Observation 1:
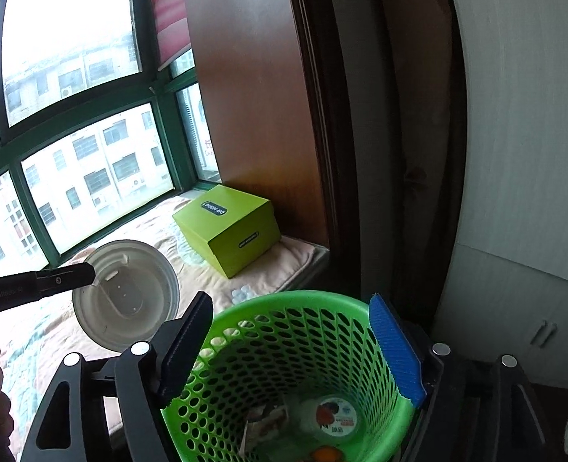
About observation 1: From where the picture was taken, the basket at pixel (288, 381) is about 0.39 m away.
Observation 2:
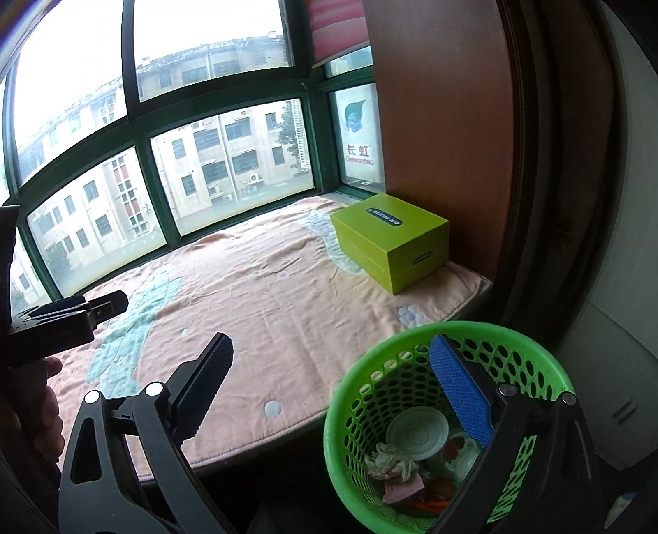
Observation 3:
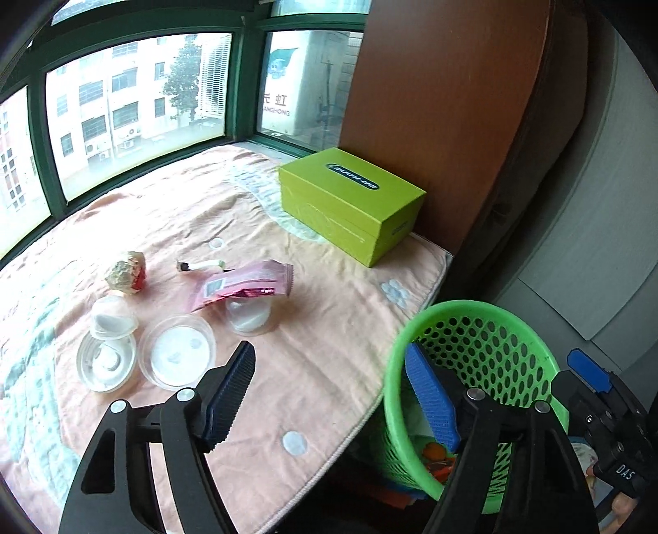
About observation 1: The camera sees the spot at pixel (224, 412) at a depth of 0.30 m.
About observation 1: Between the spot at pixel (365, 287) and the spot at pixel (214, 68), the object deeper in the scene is the spot at pixel (365, 287).
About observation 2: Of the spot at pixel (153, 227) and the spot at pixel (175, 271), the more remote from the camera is the spot at pixel (153, 227).
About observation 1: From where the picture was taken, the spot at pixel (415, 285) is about 0.77 m away.
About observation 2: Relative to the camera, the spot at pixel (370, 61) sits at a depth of 0.55 m.
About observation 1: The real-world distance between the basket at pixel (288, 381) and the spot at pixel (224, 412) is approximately 0.13 m.
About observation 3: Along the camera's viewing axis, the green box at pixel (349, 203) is 0.33 m out.
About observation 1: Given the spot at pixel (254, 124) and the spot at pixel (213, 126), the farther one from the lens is the spot at pixel (213, 126).
